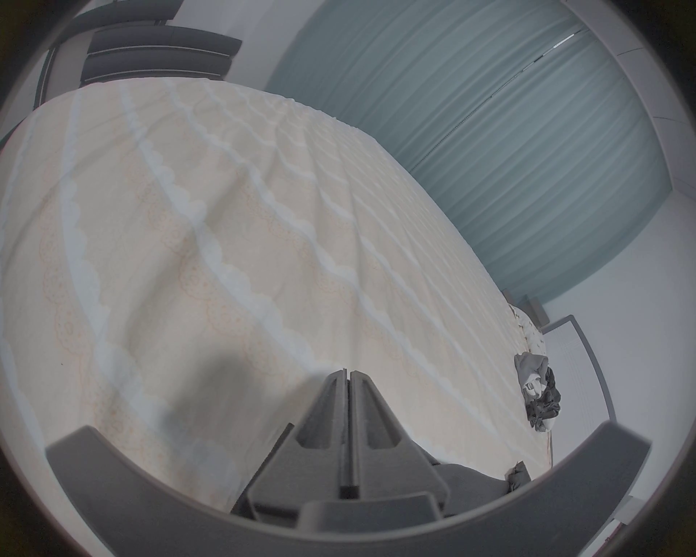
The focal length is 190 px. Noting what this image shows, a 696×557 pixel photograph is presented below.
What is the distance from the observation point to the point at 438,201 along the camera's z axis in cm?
133.5

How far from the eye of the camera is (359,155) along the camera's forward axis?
48.6 cm

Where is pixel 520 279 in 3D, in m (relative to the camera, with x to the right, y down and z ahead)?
(1.567, 0.013, 1.328)

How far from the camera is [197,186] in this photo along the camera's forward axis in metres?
0.11

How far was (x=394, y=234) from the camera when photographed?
0.30 meters

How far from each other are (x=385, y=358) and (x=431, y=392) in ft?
0.24

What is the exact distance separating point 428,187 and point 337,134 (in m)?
1.09

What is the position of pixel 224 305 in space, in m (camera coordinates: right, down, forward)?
(-0.069, 0.015, 0.095)

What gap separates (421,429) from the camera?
5.21 inches

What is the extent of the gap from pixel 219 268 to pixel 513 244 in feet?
6.04

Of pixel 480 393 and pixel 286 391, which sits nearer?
pixel 286 391

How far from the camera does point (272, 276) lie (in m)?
0.12

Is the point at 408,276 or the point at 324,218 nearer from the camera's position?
the point at 324,218

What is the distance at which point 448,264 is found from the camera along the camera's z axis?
1.451 feet

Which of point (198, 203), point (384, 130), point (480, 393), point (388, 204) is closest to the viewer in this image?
point (198, 203)

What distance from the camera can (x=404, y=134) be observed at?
117.5 cm

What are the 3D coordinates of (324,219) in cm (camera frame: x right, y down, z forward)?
(-2.4, -6.2, 19.5)

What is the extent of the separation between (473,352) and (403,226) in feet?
0.88

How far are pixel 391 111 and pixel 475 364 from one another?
5.411ft

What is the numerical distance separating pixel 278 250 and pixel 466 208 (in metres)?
1.58

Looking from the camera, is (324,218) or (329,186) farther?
(329,186)

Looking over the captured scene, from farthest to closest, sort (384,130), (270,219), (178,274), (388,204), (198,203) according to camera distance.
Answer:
1. (384,130)
2. (388,204)
3. (270,219)
4. (198,203)
5. (178,274)

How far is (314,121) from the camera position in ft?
1.40
